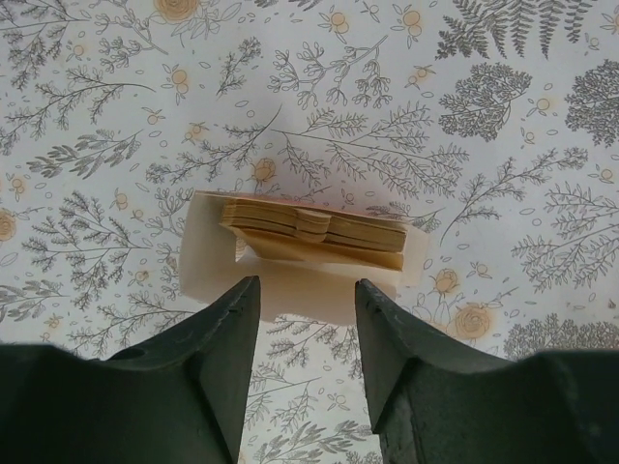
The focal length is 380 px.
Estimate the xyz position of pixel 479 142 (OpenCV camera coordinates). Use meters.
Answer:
(0.132, -0.073, 0.294)

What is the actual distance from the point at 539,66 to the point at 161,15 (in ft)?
1.01

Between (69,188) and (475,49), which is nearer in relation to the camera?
(475,49)

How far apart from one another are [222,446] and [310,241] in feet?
0.43

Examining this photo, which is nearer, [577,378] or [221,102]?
[577,378]

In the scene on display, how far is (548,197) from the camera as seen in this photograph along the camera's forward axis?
0.955 ft

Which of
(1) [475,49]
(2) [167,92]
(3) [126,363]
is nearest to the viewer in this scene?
(3) [126,363]

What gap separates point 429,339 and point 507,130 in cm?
26.5

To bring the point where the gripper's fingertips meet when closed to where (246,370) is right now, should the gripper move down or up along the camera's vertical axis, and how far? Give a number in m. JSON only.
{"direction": "down", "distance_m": 0.024}

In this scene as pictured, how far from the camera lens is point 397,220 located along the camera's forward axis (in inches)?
11.93

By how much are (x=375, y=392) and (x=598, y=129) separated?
0.30m

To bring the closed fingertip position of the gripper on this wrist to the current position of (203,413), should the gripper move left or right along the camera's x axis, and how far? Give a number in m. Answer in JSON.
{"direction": "left", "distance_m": 0.019}

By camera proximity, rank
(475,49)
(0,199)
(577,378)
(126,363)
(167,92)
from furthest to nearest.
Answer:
(0,199) > (167,92) > (475,49) > (126,363) > (577,378)

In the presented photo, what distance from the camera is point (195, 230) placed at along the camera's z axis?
0.669 feet

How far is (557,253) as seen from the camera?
0.29m

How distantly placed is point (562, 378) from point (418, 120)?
290 millimetres

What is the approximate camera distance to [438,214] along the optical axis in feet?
0.98

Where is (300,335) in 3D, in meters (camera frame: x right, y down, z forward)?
(-0.009, 0.084, 0.317)

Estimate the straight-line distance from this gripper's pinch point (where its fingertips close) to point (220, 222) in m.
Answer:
0.07

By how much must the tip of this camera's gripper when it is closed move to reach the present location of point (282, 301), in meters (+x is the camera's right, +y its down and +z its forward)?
(-0.015, 0.020, 0.079)

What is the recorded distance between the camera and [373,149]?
0.991 feet

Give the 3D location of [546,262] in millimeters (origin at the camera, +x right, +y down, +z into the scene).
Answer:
(186, 21, 294)

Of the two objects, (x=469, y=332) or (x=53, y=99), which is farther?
(x=53, y=99)

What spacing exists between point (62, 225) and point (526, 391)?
382 mm

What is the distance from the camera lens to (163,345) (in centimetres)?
7.9

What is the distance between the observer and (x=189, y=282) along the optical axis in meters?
0.20

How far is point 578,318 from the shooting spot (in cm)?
29.4
